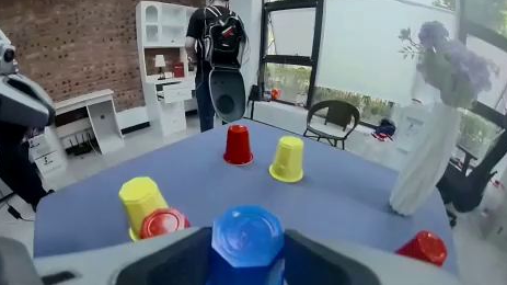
Query: Which of these is closer to the viewer: the blue cup at pixel [248, 257] or the yellow cup at pixel [286, 168]?
Result: the blue cup
Query: Can you estimate how wide the yellow cup at pixel [286, 168] actually is?
Result: approx. 5.7 cm
Query: The red cup at pixel [238, 154] — depth?
Result: approx. 37.3 cm
Query: how long is the thing, the yellow cup at pixel [286, 168]
Result: approx. 9.4 cm
Query: How distant is the yellow cup at pixel [286, 168] from the blue cup at pixel [248, 257]?
Result: approx. 25.1 cm
